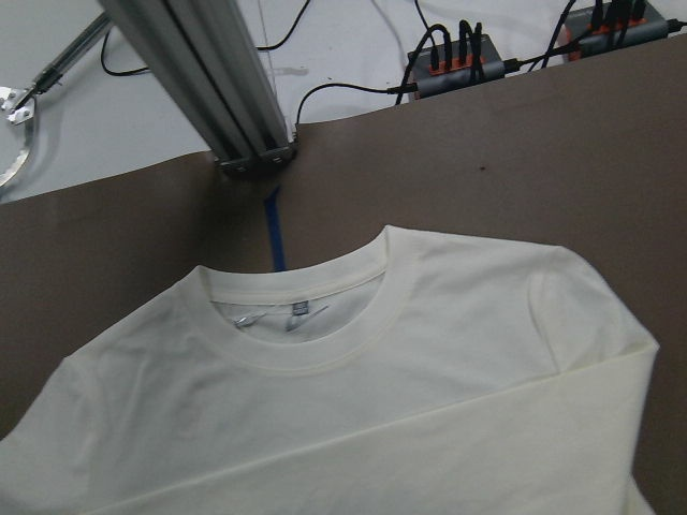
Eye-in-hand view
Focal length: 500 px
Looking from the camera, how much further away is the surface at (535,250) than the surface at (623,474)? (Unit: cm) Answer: ~6.4 centimetres.
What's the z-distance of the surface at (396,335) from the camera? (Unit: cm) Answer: ~39.7 centimetres.
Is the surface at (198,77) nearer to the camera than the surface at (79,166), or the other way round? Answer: The surface at (198,77).
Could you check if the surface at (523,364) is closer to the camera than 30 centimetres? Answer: No.
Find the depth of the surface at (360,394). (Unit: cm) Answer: ~38.8 centimetres.
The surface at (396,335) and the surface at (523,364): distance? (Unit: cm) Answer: ~9.9 centimetres.
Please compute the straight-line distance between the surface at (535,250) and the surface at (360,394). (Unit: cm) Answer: ~18.1 centimetres.
